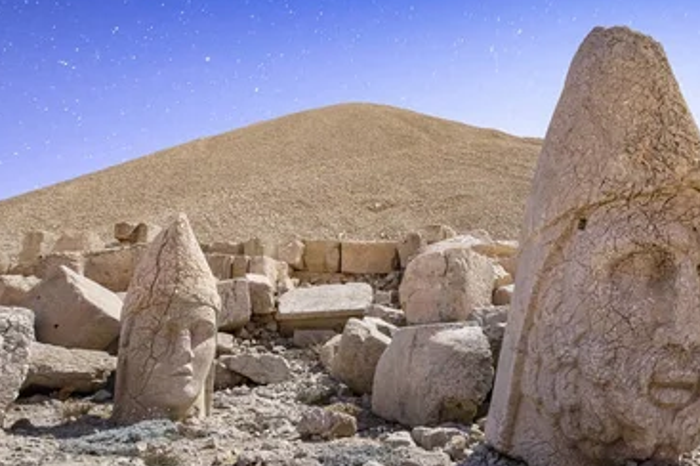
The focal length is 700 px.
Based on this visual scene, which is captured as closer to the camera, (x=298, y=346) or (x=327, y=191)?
(x=298, y=346)

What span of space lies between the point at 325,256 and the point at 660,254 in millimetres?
8583

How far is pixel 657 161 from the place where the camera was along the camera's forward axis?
391 centimetres

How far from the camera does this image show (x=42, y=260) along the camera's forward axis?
11126 mm

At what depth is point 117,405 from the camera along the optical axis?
6.11 m

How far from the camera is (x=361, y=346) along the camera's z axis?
703 cm

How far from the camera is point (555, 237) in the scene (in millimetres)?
4109

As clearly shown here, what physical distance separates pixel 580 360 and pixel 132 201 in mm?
28562

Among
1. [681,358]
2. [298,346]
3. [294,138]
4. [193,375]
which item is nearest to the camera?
[681,358]

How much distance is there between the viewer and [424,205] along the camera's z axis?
2764 cm

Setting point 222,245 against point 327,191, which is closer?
point 222,245

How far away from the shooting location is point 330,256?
1211 centimetres

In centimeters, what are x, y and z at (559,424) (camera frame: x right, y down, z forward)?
(122, 112, 401)

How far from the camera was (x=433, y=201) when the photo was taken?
28.1m

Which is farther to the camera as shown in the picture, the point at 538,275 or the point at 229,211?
the point at 229,211

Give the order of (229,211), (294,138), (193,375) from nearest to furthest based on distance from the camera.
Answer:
(193,375) → (229,211) → (294,138)

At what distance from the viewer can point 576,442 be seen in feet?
13.1

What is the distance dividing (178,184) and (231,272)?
74.5ft

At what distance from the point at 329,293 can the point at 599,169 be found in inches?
246

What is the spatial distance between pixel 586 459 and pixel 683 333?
93cm

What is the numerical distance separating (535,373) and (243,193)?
86.8 feet

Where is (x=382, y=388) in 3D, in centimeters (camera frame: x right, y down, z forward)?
(29, 136, 618)

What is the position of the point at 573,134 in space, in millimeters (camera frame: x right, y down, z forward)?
(1367, -603, 4173)
